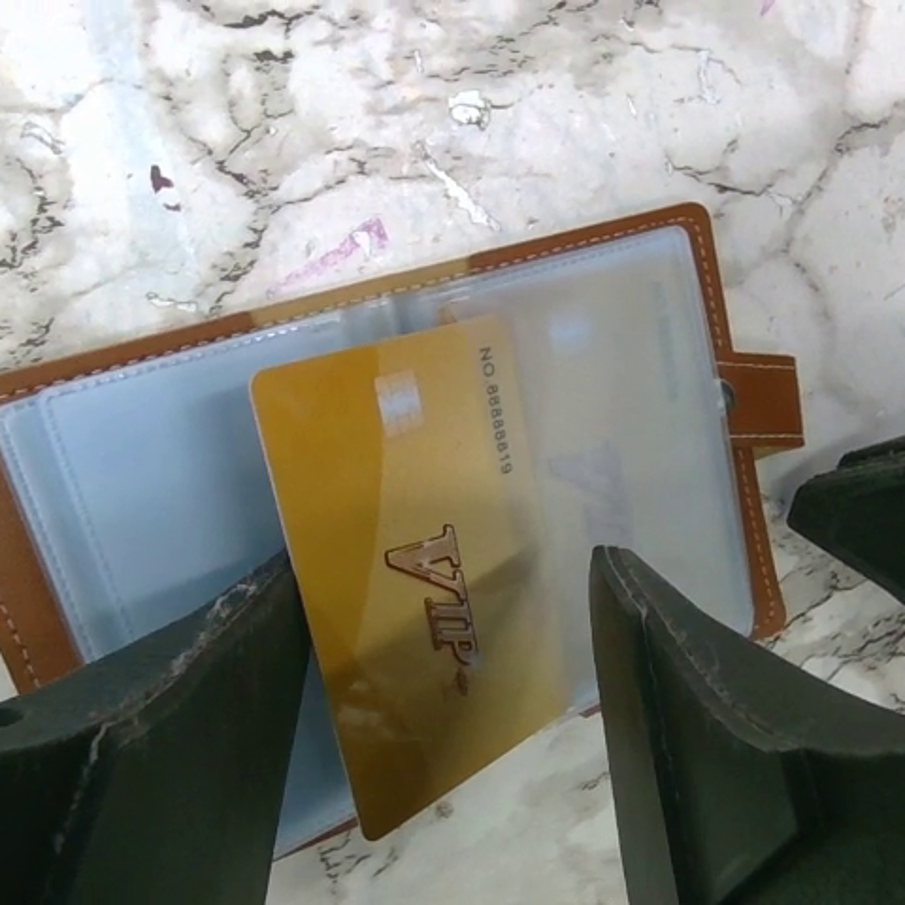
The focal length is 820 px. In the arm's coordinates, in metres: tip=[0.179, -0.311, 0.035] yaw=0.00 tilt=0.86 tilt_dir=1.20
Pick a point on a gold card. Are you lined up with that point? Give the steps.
Gold card: at (415, 547)
Spot straight below the gripper: (454, 564)
Offset right in the image: about -0.007 m
Offset up in the image: about 0.004 m
Image right, in the arm's axes = (cos(yaw), sin(yaw)) = (cos(0.00), sin(0.00)) = (1.000, 0.000)
Image up, in the arm's axes = (-sin(yaw), cos(yaw)) = (0.000, 1.000)
Move = offset right * image right + offset up * image up = -0.007 * (1.000, 0.000) + 0.004 * (0.000, 1.000) = (-0.007, 0.004) m
Goal = tip + move = (0.179, -0.311) + (-0.007, 0.004) = (0.172, -0.307) m
Length of the move = sqrt((-0.007)^2 + 0.004^2) = 0.008 m
Lined up (within 0.02 m)? 0.008 < 0.02, so yes
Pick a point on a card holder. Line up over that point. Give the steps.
Card holder: at (123, 472)
Spot straight below the gripper: (454, 564)
Offset right in the image: about -0.055 m
Offset up in the image: about 0.018 m
Image right, in the arm's axes = (cos(yaw), sin(yaw)) = (cos(0.00), sin(0.00)) = (1.000, 0.000)
Image up, in the arm's axes = (-sin(yaw), cos(yaw)) = (0.000, 1.000)
Move = offset right * image right + offset up * image up = -0.055 * (1.000, 0.000) + 0.018 * (0.000, 1.000) = (-0.055, 0.018) m
Goal = tip + move = (0.179, -0.311) + (-0.055, 0.018) = (0.124, -0.293) m
Length of the move = sqrt((-0.055)^2 + 0.018^2) = 0.058 m
Lined up already (within 0.02 m)? 0.058 >= 0.02, so no
